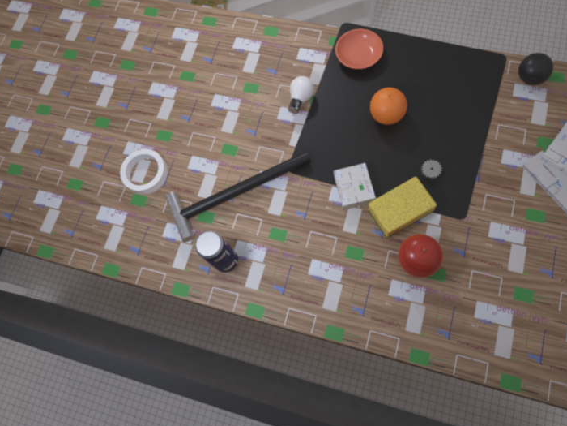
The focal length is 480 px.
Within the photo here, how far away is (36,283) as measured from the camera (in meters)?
2.010

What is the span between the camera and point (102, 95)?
3.849 ft

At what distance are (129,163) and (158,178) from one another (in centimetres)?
8.4

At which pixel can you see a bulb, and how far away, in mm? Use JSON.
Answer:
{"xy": [300, 92], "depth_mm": 1049}

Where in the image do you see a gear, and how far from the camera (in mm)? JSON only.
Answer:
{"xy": [431, 169], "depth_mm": 985}

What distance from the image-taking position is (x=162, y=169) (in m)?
1.058

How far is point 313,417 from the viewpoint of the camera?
54.8cm

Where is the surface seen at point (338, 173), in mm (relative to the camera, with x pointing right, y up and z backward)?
(116, 83, -997)

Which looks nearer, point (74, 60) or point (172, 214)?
point (172, 214)

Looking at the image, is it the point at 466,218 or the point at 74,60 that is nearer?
the point at 466,218

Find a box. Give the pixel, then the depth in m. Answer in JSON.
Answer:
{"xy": [354, 186], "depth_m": 0.983}

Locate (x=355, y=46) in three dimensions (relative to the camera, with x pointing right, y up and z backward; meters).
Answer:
(0.168, 0.389, -1.119)

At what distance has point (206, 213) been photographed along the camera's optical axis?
3.398 feet

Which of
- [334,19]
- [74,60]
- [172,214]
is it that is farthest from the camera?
[334,19]

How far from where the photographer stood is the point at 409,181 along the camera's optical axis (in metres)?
0.957

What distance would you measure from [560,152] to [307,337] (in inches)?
44.50

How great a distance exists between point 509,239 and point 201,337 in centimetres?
126.8

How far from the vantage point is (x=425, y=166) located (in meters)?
0.989

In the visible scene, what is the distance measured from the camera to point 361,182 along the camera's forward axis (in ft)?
3.227

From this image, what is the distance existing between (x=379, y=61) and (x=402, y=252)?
0.475 m

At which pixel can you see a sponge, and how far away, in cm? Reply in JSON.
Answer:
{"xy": [402, 207], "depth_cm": 94.1}
